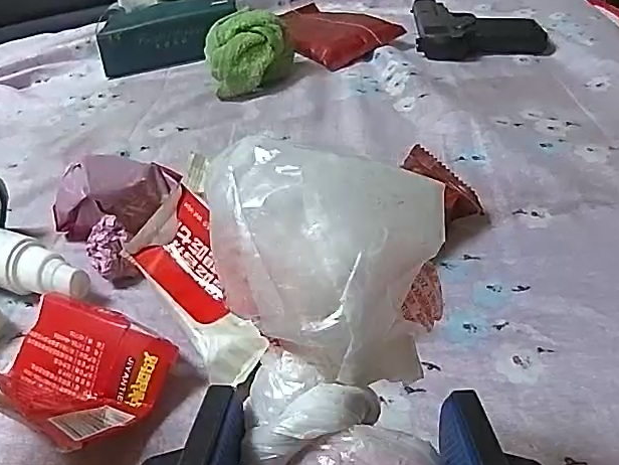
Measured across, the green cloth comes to 0.067 meters.
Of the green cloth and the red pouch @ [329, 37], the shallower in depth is the green cloth.
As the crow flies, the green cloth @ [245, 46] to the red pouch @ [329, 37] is 0.104 meters.
